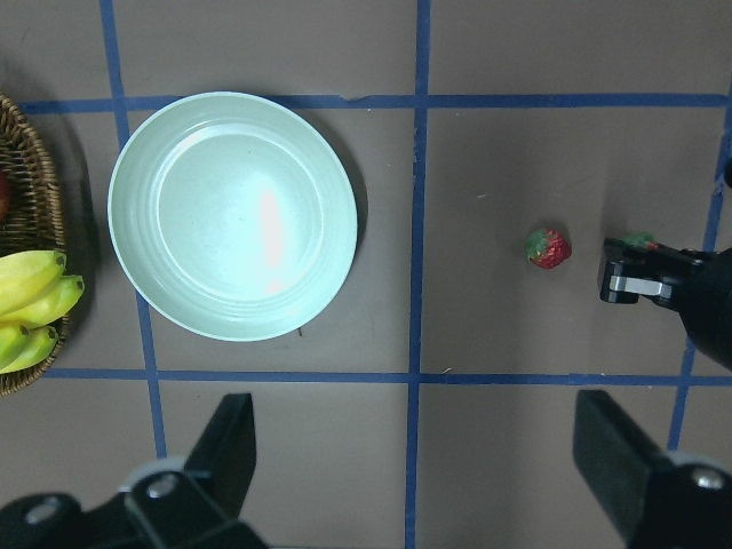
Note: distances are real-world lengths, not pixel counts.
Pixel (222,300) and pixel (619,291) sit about 308 millimetres from each other.
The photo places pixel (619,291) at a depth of 324 millimetres.
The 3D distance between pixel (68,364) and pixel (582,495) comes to 496 millimetres.
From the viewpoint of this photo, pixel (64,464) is 519 millimetres away.
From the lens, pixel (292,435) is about 500 millimetres away.
